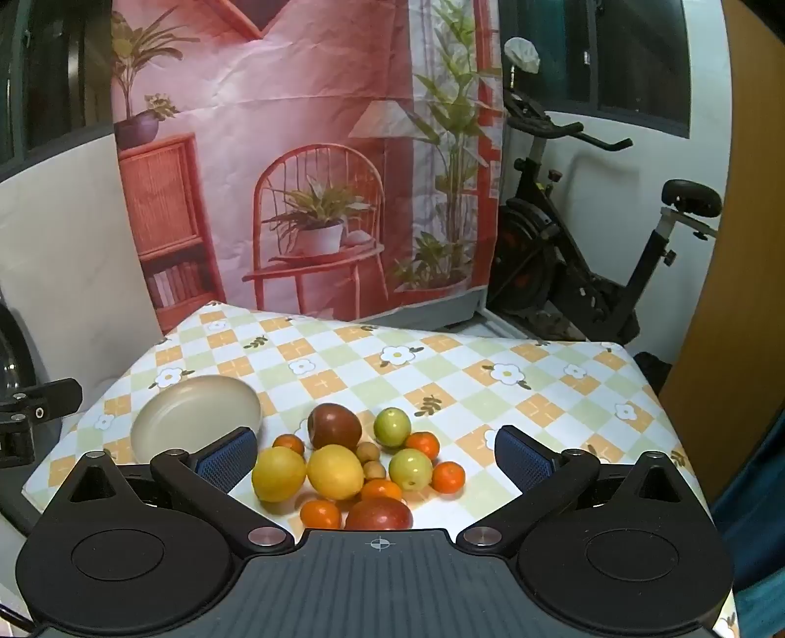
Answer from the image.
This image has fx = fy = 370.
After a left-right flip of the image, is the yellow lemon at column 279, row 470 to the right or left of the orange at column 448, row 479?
right
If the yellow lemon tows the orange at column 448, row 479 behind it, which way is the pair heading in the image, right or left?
left
